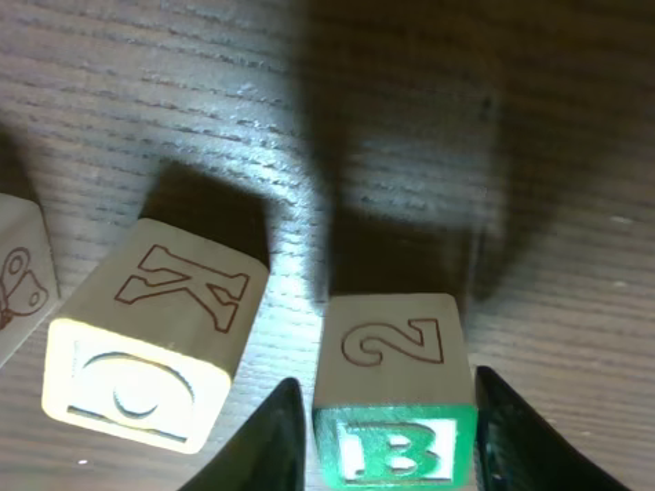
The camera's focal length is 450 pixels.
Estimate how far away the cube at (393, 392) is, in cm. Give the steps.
True size: about 2.9 cm
Endpoints: (315, 392), (472, 392)
Apparent size = 472 - 315 = 157 px
Distance = focal length * true size / apparent size = 450 * 2.9 / 157 = 8.3 cm
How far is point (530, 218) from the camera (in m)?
0.091
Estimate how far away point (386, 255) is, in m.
0.098
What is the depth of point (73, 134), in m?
0.083
